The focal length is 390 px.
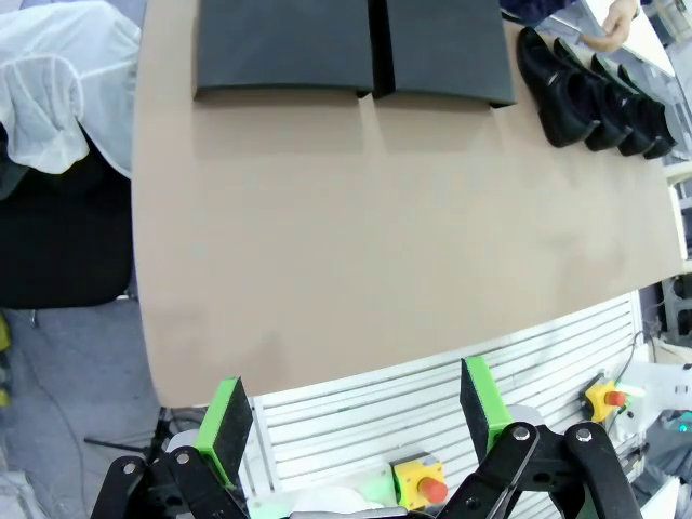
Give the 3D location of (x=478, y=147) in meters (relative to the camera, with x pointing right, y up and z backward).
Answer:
(0.202, 0.186, -0.574)

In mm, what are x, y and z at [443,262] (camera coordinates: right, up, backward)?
(128, 5, -526)

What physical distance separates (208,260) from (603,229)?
70.7 centimetres

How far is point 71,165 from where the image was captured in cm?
80.9

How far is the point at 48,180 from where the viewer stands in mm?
802

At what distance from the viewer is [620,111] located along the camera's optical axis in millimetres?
632

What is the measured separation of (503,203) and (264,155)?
36.5 cm

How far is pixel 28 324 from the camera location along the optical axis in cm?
101.9

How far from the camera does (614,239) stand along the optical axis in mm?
671

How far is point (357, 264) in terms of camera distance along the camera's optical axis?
1.589 feet

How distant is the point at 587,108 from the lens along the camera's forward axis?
0.626 meters

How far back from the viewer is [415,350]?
495 millimetres

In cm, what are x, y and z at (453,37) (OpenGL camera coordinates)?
(14.9, 33.0, -48.6)

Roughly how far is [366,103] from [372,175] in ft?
0.363

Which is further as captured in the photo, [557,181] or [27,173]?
[27,173]

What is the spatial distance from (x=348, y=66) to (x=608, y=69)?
726mm

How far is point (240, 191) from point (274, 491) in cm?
45.5

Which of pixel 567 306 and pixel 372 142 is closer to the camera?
pixel 372 142

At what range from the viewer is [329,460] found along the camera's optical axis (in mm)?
579

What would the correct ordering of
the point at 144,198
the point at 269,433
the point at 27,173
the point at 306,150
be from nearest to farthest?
1. the point at 144,198
2. the point at 306,150
3. the point at 269,433
4. the point at 27,173

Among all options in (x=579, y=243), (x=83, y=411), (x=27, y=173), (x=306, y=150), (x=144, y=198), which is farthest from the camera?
(x=83, y=411)

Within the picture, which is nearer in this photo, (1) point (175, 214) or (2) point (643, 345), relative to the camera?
(1) point (175, 214)

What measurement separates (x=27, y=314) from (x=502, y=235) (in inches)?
56.76
